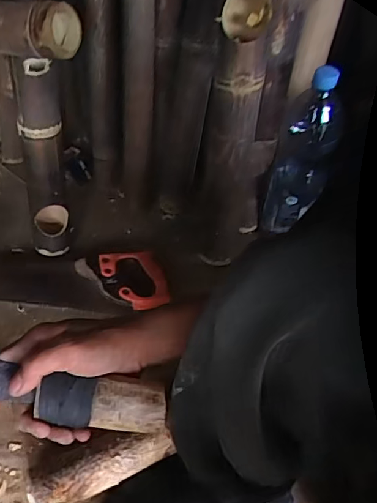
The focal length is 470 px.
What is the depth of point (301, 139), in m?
0.735
